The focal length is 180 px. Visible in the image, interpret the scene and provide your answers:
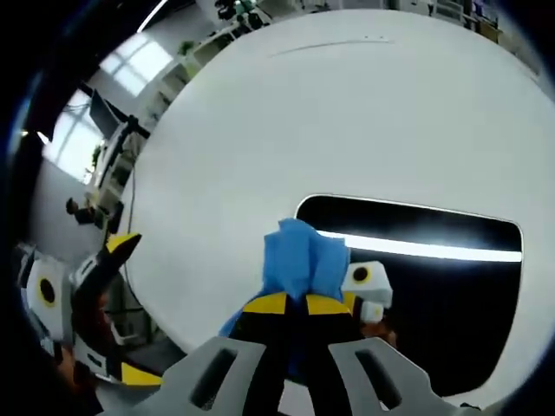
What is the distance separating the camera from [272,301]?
0.09m

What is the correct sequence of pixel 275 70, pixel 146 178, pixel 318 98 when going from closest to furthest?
pixel 318 98 < pixel 275 70 < pixel 146 178

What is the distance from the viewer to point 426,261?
0.328 feet

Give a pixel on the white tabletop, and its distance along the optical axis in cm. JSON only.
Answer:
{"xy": [260, 130], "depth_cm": 22.0}

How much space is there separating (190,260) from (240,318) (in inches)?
6.01

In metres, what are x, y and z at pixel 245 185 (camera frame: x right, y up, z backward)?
(-0.045, 0.029, -0.196)

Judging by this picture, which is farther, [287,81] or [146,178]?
[146,178]

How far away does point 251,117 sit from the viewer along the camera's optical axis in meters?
0.24

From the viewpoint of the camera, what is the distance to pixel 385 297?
0.10 metres

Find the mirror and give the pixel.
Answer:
(434, 286)

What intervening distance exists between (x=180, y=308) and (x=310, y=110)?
0.29m

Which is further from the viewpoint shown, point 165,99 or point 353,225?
point 165,99

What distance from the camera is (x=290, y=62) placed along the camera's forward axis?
10.77 inches

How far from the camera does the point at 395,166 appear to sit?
139mm

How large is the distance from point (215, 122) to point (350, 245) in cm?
29.7

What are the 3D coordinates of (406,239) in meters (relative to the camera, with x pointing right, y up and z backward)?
(0.087, -0.020, -0.112)

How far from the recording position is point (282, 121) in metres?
0.21

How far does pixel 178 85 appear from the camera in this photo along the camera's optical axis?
3.27m

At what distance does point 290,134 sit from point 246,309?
18.1 centimetres

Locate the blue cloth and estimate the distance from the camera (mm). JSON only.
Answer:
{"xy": [300, 256], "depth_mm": 114}
